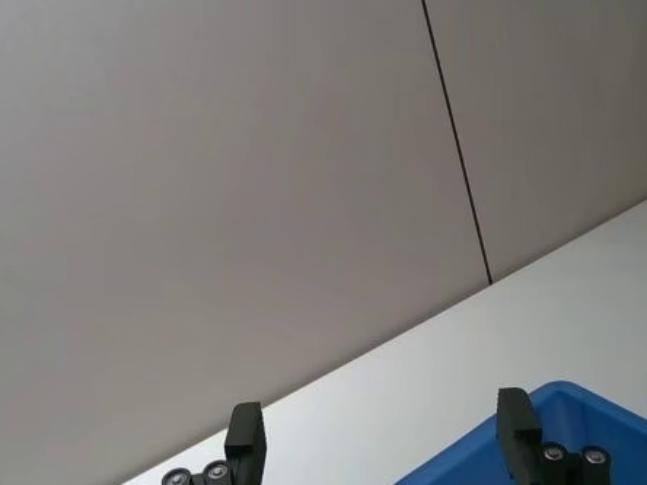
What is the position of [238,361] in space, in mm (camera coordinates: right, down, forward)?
(-77, 108, 529)

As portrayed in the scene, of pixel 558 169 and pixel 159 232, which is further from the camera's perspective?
pixel 558 169

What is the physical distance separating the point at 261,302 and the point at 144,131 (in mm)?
180

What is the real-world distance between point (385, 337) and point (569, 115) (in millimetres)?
333

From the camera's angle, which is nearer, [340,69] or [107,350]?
[107,350]

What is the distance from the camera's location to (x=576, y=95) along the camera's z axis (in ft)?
2.116

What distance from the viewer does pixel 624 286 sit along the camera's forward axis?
557 mm

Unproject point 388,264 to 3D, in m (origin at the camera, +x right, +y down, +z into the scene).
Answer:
(0.066, 0.022, 0.583)

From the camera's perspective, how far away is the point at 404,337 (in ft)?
1.914

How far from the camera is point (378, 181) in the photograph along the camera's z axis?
0.561 metres

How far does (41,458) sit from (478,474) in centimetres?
34.5

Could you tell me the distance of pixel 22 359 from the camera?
1.469 feet

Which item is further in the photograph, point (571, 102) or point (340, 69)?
point (571, 102)

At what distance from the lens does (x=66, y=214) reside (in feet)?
1.456

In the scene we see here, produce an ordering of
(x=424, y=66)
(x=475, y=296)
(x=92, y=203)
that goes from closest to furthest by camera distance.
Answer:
(x=92, y=203) < (x=424, y=66) < (x=475, y=296)

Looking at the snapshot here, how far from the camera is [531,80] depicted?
61.7 centimetres

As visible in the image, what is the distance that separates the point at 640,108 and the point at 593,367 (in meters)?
0.393

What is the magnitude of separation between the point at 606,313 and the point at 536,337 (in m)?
0.069

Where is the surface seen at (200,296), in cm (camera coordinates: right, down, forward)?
(-10.6, 4.6, 50.2)

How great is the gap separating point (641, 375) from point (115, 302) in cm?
41.8

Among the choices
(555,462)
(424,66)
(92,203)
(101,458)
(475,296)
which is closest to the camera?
(555,462)

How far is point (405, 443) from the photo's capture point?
1.459ft

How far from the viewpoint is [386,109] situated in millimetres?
553
